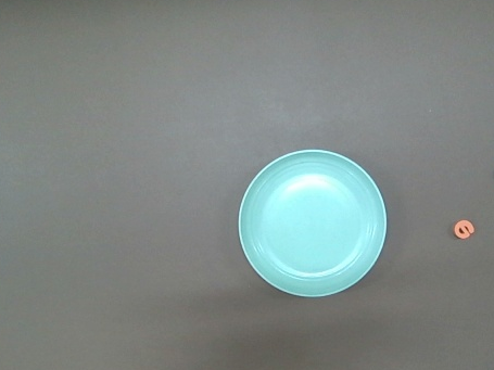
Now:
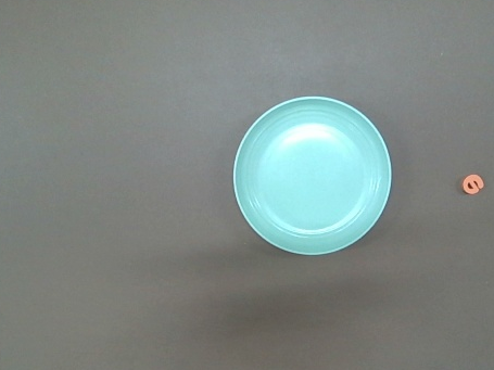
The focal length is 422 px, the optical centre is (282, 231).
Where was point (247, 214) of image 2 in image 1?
[251, 258]
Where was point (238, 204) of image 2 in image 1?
[243, 249]
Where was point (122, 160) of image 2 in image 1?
[134, 207]
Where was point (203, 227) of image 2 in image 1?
[209, 270]
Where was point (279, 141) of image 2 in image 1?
[281, 190]
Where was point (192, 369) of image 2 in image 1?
out of view
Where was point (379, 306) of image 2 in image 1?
[378, 347]
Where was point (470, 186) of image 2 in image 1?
[461, 230]
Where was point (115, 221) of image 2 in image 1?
[126, 265]
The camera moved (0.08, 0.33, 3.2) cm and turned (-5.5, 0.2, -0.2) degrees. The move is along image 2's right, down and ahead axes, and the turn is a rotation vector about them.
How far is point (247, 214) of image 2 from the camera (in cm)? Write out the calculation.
In image 1: (251, 258)
Lens distortion: small
With the camera's turn undone = (251, 258) rotated by (5.5, -0.2, 0.2) degrees = (250, 217)
Parallax in x = 250 - 247 = 3 px, too small to triangulate
Estimated depth ~ 54.0 cm
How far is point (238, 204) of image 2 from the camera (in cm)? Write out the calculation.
In image 1: (243, 249)
Lens distortion: small
With the camera's turn undone = (243, 249) rotated by (5.5, -0.2, 0.2) degrees = (241, 208)
Parallax in y = 208 - 204 = 4 px, too small to triangulate
Estimated depth ~ 54.6 cm
